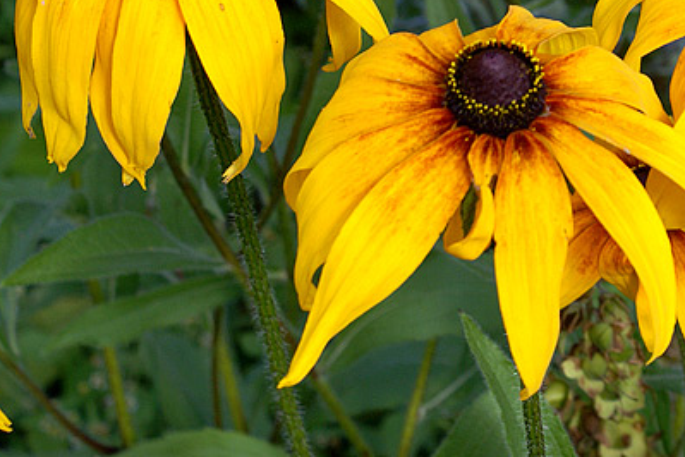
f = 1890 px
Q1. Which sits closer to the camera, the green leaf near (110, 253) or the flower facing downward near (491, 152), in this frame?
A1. flower facing downward

